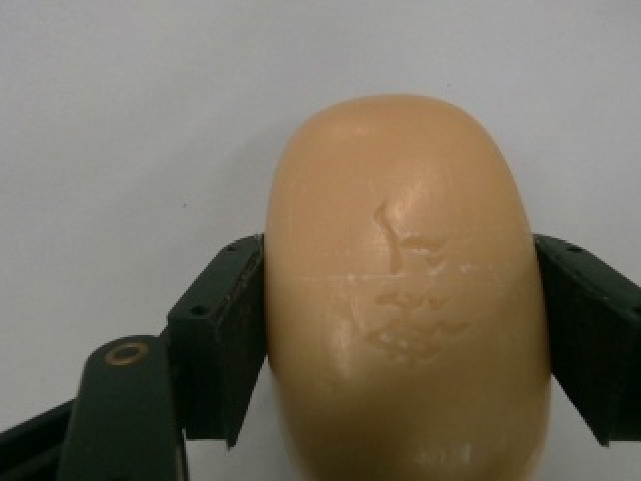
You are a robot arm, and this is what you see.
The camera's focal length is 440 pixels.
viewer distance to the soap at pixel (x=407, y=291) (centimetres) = 7.5
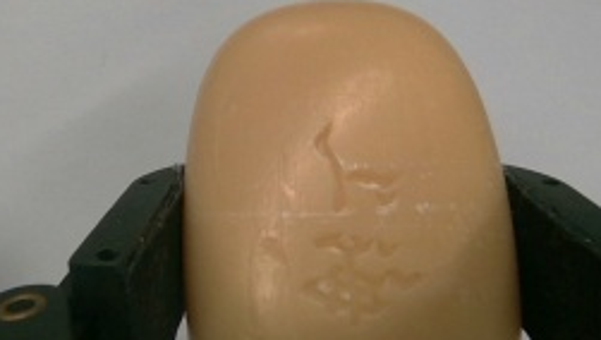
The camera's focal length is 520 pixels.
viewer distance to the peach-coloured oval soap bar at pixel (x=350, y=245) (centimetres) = 7.7
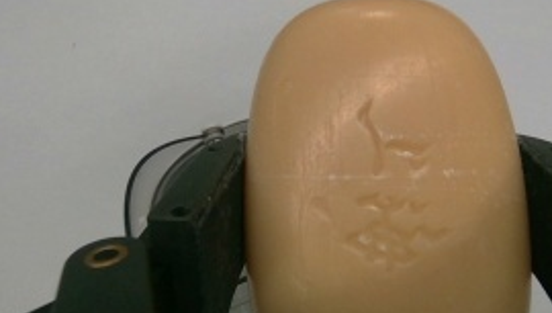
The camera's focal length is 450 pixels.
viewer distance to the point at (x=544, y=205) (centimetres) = 7.7
